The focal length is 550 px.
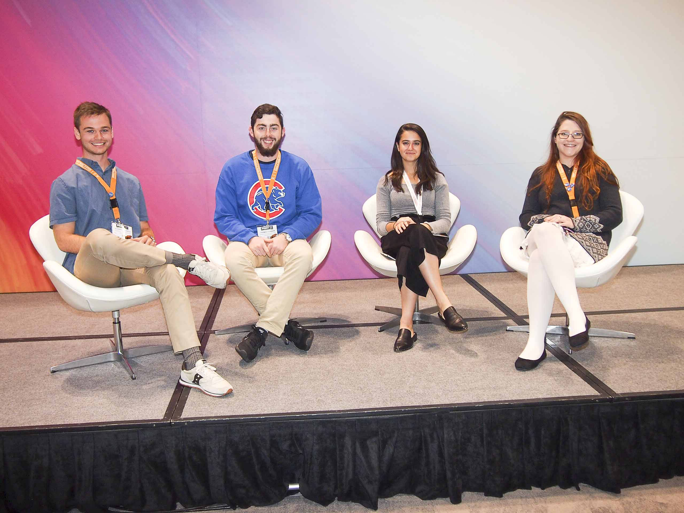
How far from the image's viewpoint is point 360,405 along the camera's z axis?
235 cm

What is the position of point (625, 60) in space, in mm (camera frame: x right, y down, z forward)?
(2333, -1608, 4504)

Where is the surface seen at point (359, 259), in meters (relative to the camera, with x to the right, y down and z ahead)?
(0.15, 0.03, 4.70)

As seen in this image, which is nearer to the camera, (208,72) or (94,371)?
(94,371)

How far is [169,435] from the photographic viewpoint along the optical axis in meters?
2.23

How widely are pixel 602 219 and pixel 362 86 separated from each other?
87.7 inches

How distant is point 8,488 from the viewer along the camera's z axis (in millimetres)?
2205

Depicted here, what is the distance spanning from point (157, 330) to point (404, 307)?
158 cm

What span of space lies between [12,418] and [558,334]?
110 inches

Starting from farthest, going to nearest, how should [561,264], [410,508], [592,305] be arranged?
[592,305] → [561,264] → [410,508]

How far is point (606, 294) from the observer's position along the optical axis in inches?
157

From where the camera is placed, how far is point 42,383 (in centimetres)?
272

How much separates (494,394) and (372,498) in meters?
0.69

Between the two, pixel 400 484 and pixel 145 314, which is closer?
pixel 400 484

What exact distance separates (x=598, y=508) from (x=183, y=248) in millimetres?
3631

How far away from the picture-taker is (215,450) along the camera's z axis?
2.23 meters

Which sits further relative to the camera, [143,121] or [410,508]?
[143,121]

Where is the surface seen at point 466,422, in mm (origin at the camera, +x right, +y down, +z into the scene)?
(521, 696, 2295)

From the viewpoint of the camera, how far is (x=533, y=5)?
436 cm

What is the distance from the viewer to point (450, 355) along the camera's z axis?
115 inches

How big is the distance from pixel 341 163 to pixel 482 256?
1.45 meters

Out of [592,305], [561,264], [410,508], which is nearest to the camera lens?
[410,508]

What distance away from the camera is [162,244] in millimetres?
3100
